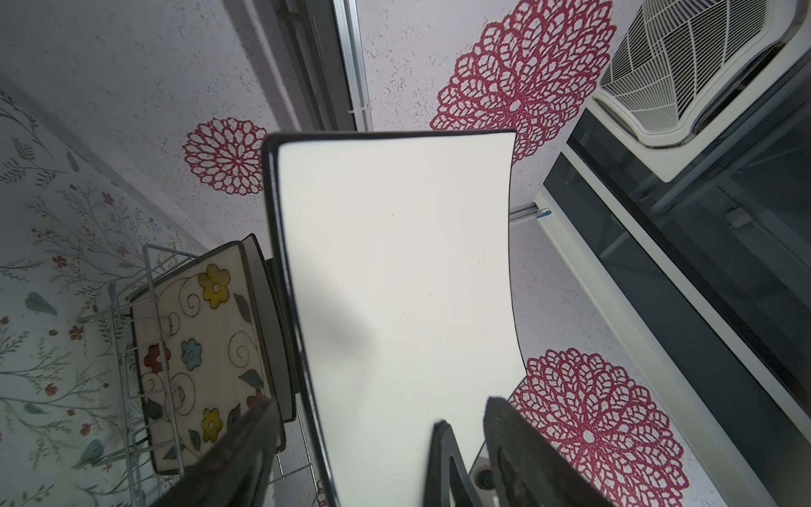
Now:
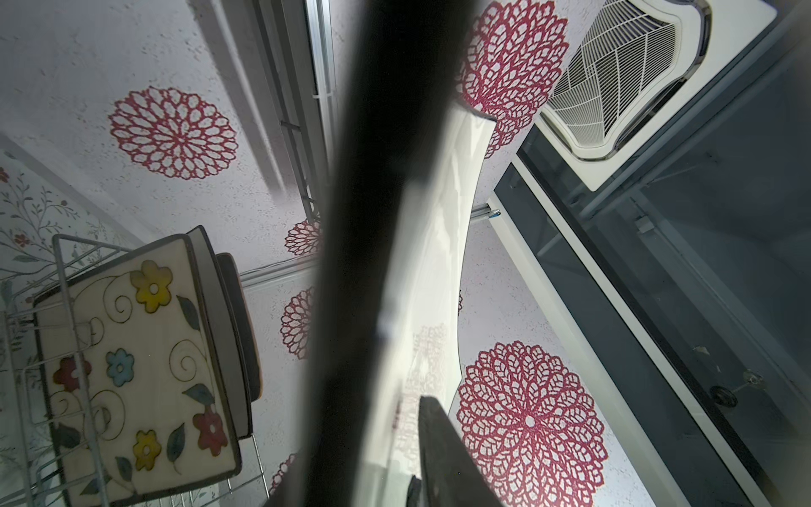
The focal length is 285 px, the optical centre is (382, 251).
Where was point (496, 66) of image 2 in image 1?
[532, 61]
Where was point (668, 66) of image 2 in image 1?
[759, 31]
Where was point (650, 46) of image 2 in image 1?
[734, 11]
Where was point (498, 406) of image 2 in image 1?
[551, 417]
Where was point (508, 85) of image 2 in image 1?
[548, 78]
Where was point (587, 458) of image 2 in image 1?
[661, 484]
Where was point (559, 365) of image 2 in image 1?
[624, 376]
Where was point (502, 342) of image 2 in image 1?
[554, 349]
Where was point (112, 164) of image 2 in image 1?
[186, 185]
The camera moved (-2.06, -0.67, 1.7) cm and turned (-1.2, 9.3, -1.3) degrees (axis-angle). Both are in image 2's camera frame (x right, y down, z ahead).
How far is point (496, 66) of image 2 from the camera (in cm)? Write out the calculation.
In image 1: (532, 61)
Lens distortion: small, but non-square pixels can throw off triangulation
Depth: about 54.4 cm
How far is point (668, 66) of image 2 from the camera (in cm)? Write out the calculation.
In image 1: (759, 31)
Lens distortion: small, but non-square pixels can throw off triangulation
Depth: about 132.7 cm
